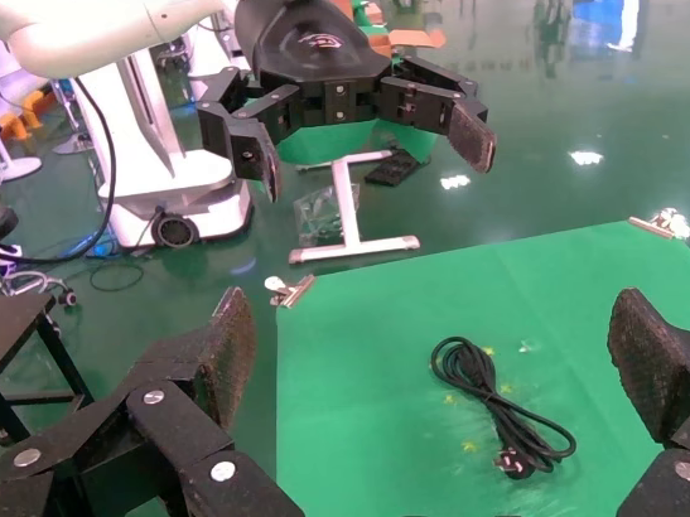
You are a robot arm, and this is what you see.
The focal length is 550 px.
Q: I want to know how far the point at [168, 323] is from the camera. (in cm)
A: It's 80.5 cm away.
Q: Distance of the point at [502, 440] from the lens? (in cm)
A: Its depth is about 52.6 cm.
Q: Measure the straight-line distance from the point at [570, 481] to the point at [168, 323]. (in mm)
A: approx 569 mm
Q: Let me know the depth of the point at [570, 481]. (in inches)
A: 19.2 in.
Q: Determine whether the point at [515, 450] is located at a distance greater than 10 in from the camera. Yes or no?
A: Yes.
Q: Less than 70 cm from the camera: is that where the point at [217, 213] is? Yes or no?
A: No.
